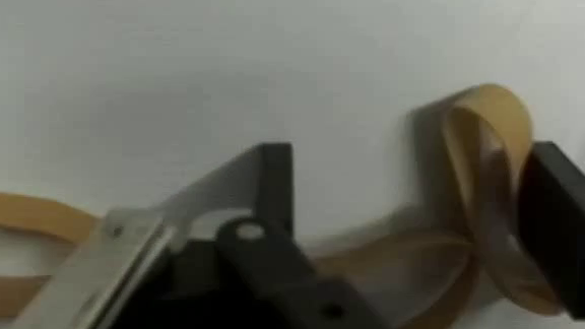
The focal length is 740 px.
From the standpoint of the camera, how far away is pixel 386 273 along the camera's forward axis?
0.582ft

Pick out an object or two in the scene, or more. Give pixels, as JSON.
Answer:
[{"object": "upright tan band", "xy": [493, 107]}]

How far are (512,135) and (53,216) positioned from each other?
0.100 m

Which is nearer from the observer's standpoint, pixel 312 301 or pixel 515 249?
pixel 312 301

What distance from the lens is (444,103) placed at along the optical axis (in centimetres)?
16.2

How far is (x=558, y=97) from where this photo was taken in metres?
0.163

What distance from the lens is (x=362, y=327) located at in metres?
0.098

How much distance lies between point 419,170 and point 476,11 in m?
0.037

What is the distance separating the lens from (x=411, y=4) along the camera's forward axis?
0.153 meters

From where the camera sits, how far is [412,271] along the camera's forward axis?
178 mm

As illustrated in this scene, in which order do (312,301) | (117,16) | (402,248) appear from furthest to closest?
(402,248)
(117,16)
(312,301)

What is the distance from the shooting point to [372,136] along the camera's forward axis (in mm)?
165

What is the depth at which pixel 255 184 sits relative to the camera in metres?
0.168

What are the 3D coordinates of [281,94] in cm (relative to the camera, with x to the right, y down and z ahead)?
(-0.2, -1.5, 16.0)

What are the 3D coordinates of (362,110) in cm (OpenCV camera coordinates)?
(1.5, -1.2, 16.2)

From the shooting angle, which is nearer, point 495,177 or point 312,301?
point 312,301

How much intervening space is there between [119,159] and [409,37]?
0.224 ft

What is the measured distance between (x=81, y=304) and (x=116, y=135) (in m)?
0.063
